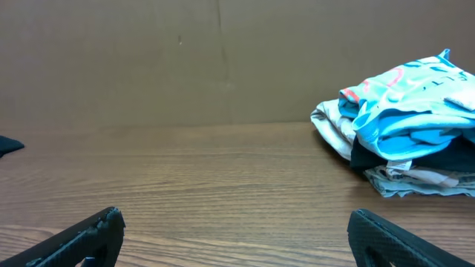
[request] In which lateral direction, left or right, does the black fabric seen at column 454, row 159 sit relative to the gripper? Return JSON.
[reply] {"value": "right"}
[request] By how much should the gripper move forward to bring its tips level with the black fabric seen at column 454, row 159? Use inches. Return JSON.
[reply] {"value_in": 7.0}
